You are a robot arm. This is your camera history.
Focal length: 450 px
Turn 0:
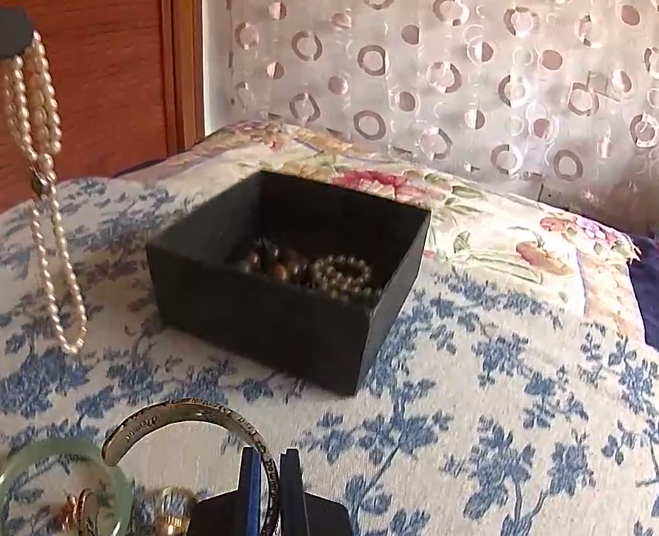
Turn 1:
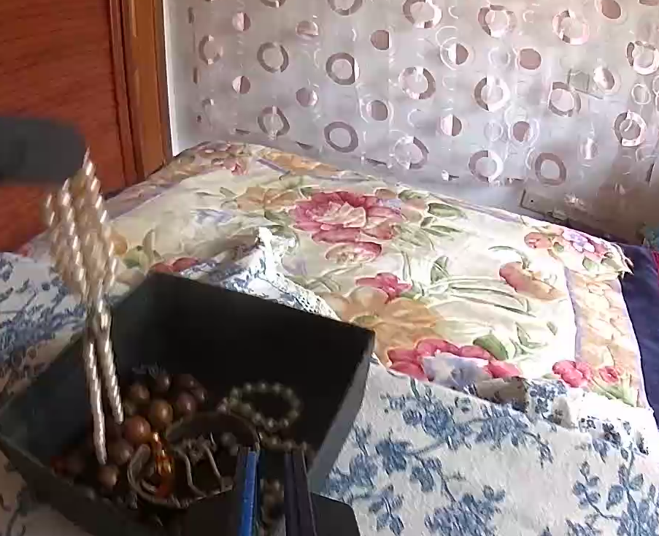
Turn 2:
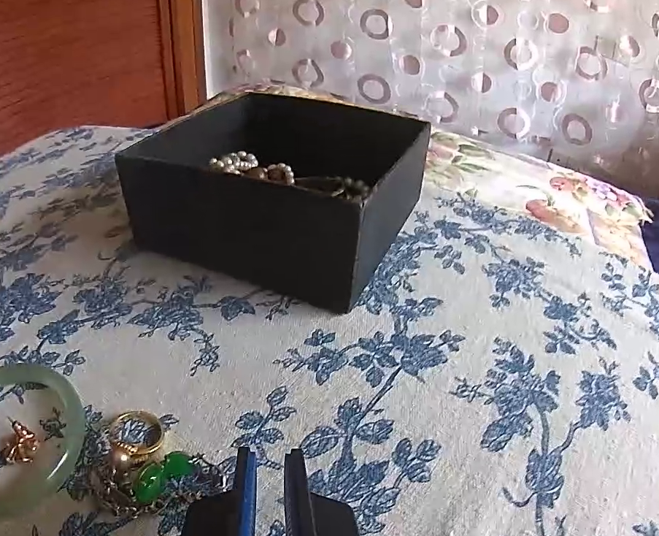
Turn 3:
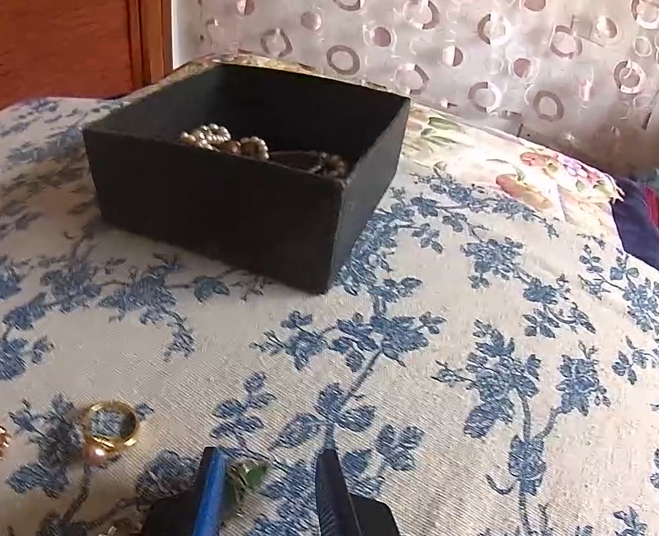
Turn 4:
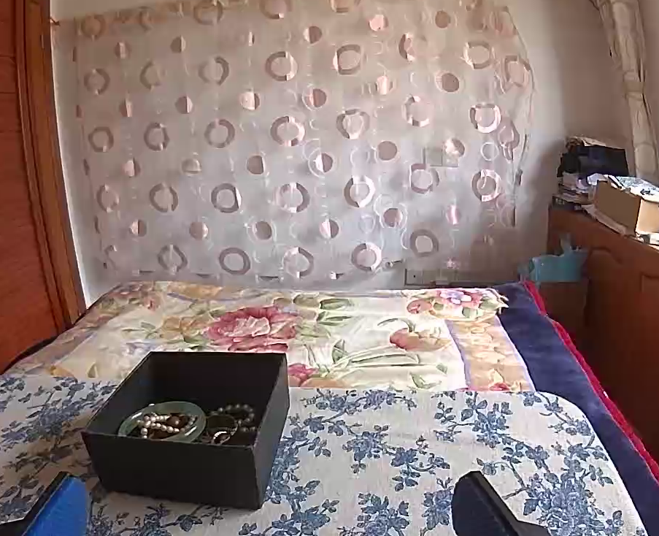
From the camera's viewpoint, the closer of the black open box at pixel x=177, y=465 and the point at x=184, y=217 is the black open box at pixel x=177, y=465.
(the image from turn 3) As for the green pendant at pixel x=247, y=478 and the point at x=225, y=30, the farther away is the point at x=225, y=30.
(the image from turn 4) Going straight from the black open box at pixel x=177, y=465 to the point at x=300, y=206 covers 76.5 in.
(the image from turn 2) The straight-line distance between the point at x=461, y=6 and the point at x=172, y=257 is 76.4 in.
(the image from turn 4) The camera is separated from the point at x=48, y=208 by 49.0 in.
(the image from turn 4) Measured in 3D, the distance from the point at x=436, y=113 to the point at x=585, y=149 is 28.5 in.
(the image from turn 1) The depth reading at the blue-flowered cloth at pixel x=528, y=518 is 7.1 in.
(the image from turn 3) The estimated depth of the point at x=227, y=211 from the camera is 7.1 in.
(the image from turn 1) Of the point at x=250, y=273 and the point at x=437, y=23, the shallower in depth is the point at x=250, y=273.
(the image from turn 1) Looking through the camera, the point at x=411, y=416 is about 9.2 in away.
